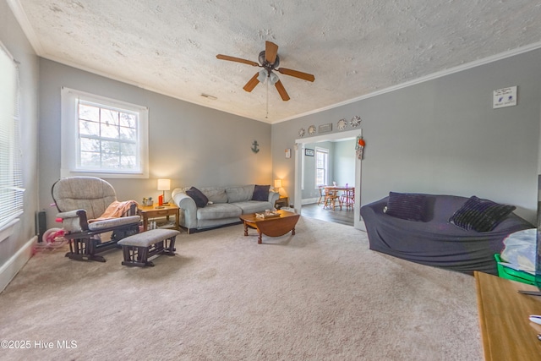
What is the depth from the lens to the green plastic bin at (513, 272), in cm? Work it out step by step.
Edges: (494, 259), (534, 284)
Actual span across the line of sight ~ 30.2 cm
Span in the image = sqrt((534 - 494)**2 + (284 - 259)**2) = 47 px
Focal length ~ 200 px
Depth = focal length * actual span / span in the image = 200 * 30.2 / 47 = 128.5 cm
